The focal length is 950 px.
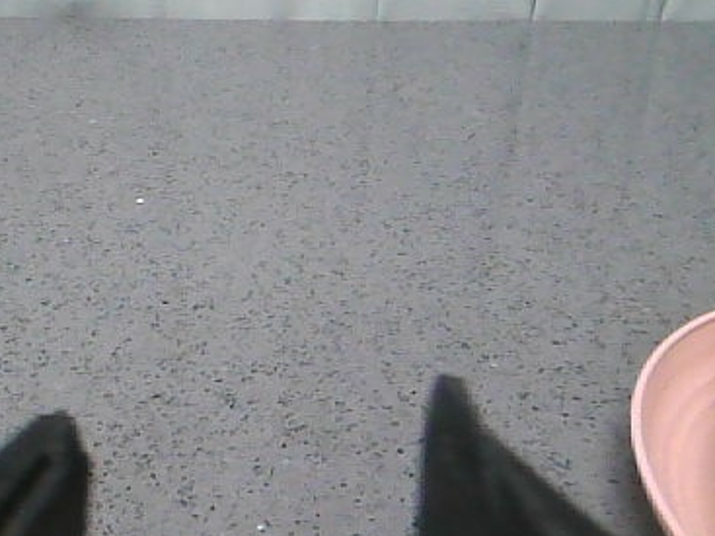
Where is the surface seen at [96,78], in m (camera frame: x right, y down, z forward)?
(-0.169, -0.123, 0.608)

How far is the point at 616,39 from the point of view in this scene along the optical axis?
0.69 m

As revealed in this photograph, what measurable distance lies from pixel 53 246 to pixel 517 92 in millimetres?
314

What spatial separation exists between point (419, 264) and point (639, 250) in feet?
0.34

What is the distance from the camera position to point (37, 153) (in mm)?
520

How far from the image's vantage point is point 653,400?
337mm

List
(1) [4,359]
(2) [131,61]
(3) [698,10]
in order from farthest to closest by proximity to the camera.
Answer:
(3) [698,10] → (2) [131,61] → (1) [4,359]

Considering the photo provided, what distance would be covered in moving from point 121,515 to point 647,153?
364 millimetres

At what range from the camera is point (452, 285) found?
42.8cm

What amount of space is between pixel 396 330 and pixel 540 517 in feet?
0.99

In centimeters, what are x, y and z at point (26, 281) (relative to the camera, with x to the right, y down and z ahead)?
(-14.7, 0.6, 41.5)

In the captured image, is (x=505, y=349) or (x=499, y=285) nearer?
(x=505, y=349)

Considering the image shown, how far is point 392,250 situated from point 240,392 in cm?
12.2

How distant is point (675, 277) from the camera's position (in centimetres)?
44.0

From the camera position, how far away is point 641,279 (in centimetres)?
43.8

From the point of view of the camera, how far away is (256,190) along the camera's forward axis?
0.49m

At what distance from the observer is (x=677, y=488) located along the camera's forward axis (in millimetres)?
320

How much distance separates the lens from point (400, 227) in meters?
0.47

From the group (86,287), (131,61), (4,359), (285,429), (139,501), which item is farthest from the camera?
(131,61)

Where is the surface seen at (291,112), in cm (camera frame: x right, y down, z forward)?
(-4.0, -9.4, 57.5)

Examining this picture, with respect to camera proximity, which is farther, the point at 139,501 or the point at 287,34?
the point at 287,34

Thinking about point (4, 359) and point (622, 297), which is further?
point (622, 297)

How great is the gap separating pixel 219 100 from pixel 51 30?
178 mm
